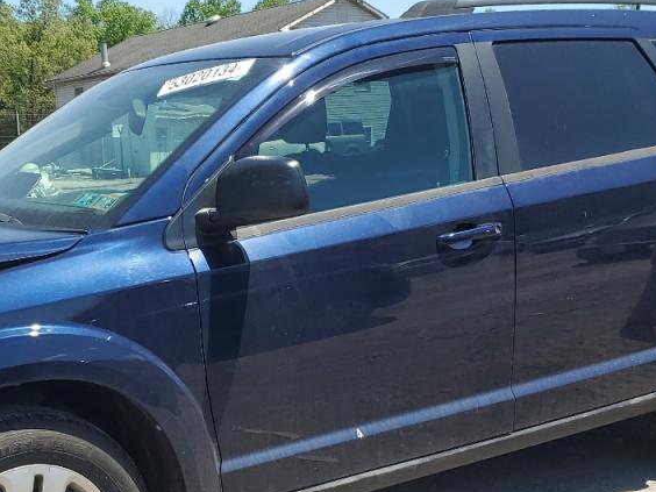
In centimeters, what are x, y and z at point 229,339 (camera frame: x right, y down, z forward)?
(-31, 30, 361)

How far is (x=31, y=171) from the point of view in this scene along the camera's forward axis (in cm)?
434

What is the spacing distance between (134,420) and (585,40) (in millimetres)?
2521

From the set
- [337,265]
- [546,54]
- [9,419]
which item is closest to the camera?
[9,419]

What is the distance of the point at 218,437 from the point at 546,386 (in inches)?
56.5

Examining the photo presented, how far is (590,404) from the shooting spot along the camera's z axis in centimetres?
457

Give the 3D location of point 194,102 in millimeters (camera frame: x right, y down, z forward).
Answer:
(-471, -500, 4066)

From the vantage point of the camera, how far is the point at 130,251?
3.51 m

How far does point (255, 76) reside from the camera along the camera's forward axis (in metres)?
4.03

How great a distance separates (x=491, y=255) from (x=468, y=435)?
0.66 meters

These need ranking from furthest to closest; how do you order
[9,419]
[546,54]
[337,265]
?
[546,54]
[337,265]
[9,419]

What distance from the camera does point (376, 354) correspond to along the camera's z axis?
3.92 metres

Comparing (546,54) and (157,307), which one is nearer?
(157,307)

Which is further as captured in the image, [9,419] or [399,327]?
[399,327]

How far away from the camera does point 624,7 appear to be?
5188 mm

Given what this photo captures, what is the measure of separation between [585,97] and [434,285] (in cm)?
119

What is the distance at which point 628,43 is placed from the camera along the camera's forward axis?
16.4ft

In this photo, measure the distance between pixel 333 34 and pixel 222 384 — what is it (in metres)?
1.42

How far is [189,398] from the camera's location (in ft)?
11.5

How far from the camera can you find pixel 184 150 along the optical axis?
3.80 m

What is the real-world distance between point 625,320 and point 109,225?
7.10 feet

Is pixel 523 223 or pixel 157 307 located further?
pixel 523 223

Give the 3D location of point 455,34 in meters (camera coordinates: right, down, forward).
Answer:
(0.47, -0.79, 4.46)
